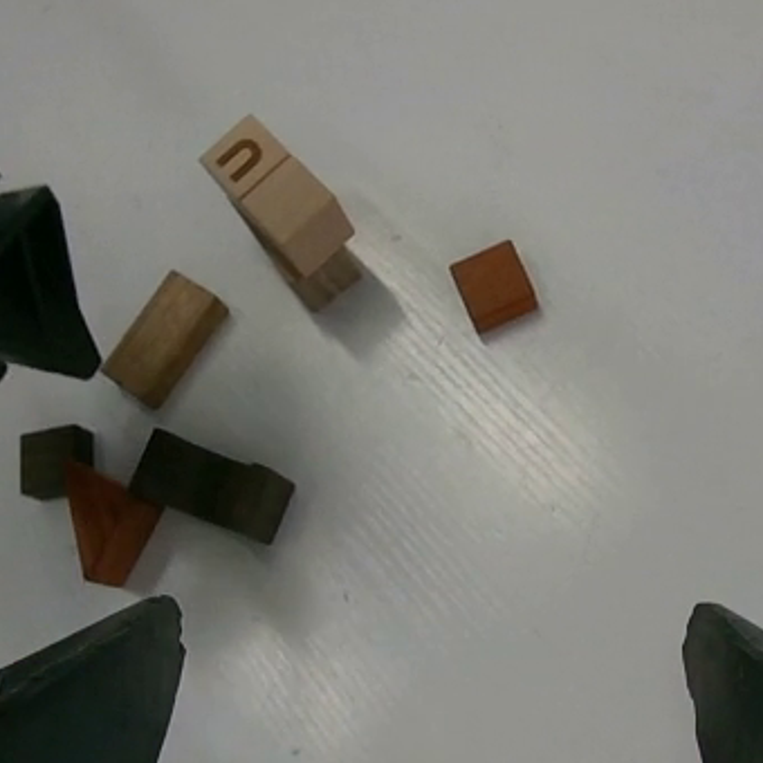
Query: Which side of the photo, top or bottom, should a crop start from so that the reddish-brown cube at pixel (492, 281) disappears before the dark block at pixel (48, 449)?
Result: top
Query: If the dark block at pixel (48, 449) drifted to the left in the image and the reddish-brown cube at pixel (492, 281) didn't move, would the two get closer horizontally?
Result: no
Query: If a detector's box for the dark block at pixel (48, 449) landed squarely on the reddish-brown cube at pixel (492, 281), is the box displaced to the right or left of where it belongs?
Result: right
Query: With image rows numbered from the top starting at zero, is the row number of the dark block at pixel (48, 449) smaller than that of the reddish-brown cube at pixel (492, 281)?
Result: no
